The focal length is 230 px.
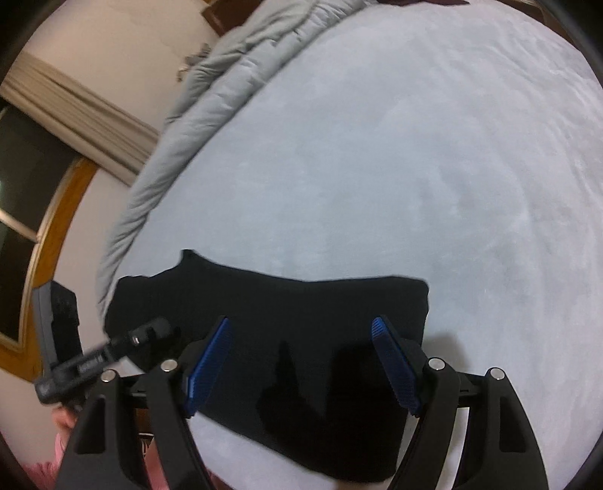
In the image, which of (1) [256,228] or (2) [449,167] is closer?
(2) [449,167]

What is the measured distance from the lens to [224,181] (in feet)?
1.444

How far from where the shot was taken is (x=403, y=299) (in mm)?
168

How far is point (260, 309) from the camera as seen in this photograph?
237mm

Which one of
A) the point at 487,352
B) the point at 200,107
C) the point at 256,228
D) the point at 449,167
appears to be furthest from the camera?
the point at 200,107

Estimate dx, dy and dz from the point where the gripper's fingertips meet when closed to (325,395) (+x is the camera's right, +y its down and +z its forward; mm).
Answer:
(19, 78, 35)

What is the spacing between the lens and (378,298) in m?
0.180

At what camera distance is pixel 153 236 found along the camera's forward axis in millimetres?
552

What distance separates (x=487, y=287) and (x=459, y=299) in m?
0.027

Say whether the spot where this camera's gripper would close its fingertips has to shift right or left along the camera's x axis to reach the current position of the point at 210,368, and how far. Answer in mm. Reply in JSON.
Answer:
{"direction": "left", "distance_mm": 38}

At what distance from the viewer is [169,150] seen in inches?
22.58

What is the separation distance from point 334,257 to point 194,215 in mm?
360

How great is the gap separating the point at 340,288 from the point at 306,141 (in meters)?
0.254

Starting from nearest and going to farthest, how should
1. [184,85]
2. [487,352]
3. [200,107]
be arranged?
[487,352] → [200,107] → [184,85]

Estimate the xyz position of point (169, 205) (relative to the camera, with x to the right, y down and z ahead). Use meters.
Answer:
(-0.374, -0.145, 0.577)

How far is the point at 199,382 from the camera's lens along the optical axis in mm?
70

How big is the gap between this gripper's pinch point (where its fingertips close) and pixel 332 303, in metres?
0.076

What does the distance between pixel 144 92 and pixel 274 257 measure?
169.6 centimetres

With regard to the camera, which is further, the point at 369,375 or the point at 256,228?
the point at 256,228

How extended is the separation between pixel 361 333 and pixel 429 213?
123 mm

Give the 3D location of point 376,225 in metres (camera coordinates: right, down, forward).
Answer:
(0.074, -0.030, 0.214)

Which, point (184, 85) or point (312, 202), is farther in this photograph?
point (184, 85)

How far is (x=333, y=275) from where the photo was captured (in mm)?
218

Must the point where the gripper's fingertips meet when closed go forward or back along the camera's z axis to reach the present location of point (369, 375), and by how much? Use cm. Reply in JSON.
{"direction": "forward", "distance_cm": 2.6}

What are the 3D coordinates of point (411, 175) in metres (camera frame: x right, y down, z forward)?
(0.117, -0.084, 0.211)

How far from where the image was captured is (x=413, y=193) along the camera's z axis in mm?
202

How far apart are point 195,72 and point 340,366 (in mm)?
1065
